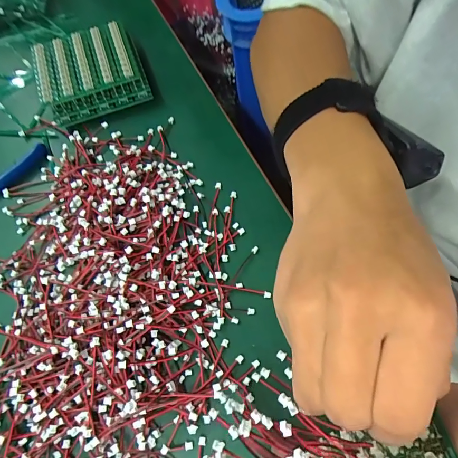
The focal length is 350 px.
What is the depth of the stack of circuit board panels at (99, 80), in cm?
32.3
